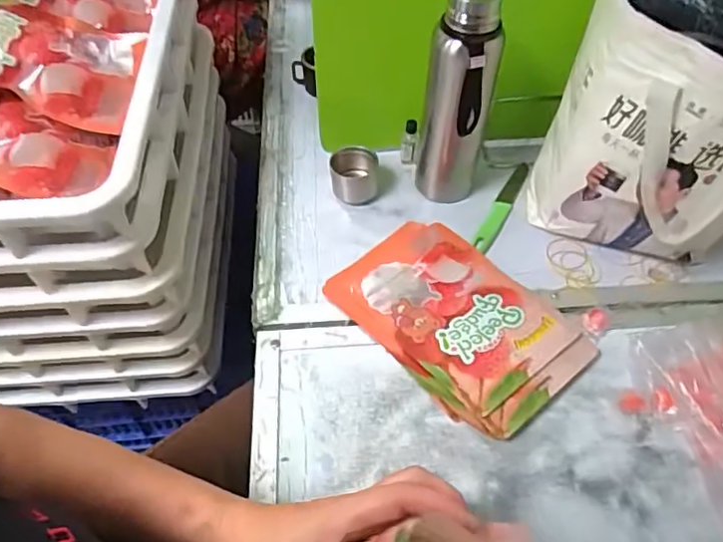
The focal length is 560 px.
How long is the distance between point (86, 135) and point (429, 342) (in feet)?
1.313

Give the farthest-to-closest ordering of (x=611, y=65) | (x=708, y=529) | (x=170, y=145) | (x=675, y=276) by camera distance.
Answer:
(x=675, y=276) → (x=170, y=145) → (x=611, y=65) → (x=708, y=529)

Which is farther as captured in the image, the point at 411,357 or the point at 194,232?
the point at 194,232

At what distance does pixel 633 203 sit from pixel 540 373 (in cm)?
21.0

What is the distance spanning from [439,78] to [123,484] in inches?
19.63

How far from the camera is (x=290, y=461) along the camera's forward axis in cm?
53.5

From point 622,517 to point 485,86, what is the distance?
0.432 meters

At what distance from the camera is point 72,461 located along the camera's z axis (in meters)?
0.381

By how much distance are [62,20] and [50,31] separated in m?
0.032

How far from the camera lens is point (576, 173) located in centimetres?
62.7

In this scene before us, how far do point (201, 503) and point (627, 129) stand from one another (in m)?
0.506

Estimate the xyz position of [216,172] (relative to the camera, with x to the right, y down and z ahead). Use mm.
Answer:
(-223, -151, 865)

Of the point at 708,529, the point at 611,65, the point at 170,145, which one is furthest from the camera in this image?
the point at 170,145

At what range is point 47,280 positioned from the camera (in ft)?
1.861

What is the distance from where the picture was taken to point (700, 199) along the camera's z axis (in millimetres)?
555

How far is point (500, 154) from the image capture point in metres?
0.791

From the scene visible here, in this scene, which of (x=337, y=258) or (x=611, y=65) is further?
(x=337, y=258)

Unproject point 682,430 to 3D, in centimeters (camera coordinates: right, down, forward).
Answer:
(30.9, 15.4, 54.5)

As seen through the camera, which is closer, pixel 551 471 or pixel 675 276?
pixel 551 471

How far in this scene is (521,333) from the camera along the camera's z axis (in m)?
0.589

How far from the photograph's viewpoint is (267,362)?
60.1cm

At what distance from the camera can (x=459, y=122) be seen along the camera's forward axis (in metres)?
0.624

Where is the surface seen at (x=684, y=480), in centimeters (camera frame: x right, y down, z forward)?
(29.7, 19.3, 52.0)
